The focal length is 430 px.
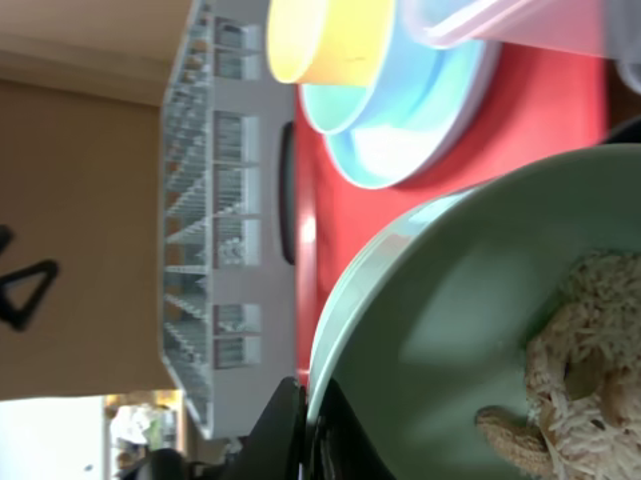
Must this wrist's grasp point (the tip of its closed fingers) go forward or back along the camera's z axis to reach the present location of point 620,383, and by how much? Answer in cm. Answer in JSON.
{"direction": "forward", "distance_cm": 2.9}

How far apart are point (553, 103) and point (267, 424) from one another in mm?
196

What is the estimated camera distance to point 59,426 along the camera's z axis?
8.915 feet

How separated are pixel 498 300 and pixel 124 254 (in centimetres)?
89.3

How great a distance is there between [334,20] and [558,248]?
15.0 cm

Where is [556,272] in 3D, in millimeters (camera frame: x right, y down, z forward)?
(72, 10, 134)

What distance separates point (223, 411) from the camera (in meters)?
0.403

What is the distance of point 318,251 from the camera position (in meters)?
0.418

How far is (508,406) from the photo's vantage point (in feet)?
0.473

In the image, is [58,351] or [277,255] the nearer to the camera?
[277,255]

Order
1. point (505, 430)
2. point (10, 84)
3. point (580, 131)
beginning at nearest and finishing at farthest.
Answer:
point (505, 430) < point (580, 131) < point (10, 84)

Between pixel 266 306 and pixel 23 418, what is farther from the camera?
pixel 23 418

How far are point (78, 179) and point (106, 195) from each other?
0.197 ft

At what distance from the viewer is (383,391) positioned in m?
0.127

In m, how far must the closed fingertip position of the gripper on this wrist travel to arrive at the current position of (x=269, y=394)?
0.348

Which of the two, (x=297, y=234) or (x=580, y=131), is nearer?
(x=580, y=131)

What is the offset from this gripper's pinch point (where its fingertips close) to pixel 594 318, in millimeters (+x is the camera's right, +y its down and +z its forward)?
(84, -11, 35)

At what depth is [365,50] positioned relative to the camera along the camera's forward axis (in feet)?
0.755

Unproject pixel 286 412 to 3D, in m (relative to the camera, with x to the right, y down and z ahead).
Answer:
(-0.006, 0.030, 0.074)

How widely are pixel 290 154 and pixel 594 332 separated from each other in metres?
0.344

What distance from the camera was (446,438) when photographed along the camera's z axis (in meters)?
0.139

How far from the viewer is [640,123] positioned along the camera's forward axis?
143 millimetres

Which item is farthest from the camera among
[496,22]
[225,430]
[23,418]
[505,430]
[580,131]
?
[23,418]

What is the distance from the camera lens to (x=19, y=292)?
435 mm

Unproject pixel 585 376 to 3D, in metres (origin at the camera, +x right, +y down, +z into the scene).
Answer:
(0.078, 0.041, 0.130)

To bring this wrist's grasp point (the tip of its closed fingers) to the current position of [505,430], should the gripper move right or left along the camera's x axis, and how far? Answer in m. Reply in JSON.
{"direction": "right", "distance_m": 0.061}

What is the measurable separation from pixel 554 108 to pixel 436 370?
0.137 m
